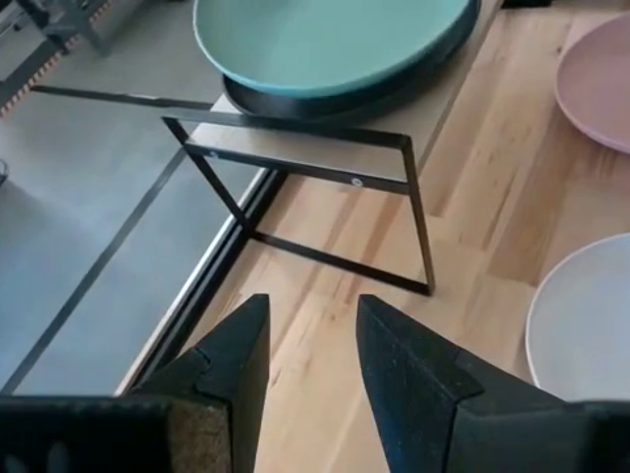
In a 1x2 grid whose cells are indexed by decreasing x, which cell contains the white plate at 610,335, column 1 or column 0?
column 0

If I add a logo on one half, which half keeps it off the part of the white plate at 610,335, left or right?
left

